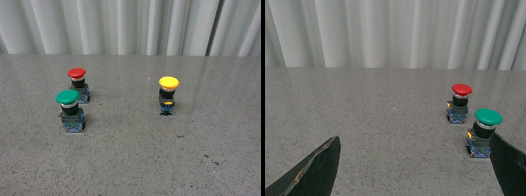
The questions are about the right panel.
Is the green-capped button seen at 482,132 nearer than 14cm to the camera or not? Nope.
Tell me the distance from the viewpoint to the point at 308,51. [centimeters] 69.0cm.
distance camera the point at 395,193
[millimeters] 235mm.
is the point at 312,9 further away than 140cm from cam Nope.
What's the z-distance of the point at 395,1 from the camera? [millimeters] 606mm.
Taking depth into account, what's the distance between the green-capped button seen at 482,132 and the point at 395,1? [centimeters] 51.6cm.
